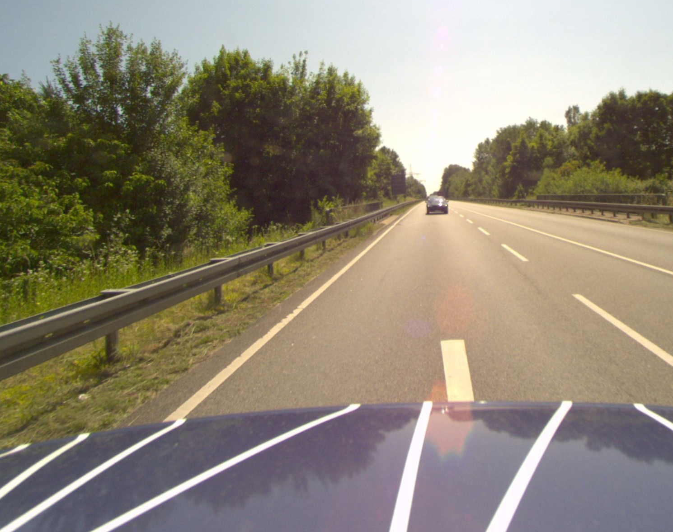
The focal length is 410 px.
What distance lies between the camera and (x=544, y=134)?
4860 cm

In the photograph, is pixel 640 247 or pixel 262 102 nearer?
pixel 640 247

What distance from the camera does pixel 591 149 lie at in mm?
38744

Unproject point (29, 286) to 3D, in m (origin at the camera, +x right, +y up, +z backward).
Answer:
(-4.16, -0.19, -7.04)

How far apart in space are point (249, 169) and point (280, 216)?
433 cm

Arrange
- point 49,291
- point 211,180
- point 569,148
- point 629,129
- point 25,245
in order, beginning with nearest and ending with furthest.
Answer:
point 49,291
point 25,245
point 211,180
point 629,129
point 569,148

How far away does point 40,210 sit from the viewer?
27.8 ft

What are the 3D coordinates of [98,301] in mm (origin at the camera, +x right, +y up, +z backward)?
(-3432, -445, -7343)

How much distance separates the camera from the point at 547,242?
11.8m

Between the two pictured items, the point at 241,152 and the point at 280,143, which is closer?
the point at 280,143

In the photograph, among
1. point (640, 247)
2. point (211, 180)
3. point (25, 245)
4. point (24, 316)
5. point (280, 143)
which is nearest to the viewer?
point (24, 316)

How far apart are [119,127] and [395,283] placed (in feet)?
25.5

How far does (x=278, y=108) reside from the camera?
2920 cm

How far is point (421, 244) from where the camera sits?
1322cm

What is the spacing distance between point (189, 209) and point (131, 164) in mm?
1501

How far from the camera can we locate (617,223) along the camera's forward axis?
622 inches

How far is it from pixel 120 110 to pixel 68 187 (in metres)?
2.86

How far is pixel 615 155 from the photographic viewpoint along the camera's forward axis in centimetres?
3550

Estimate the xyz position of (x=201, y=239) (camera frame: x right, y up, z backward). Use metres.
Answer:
(-3.35, 0.77, -11.87)

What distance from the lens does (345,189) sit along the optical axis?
110 feet

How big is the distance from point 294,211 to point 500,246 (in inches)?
1060

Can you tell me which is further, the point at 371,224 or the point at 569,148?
the point at 569,148

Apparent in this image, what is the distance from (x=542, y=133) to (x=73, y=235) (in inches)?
2124
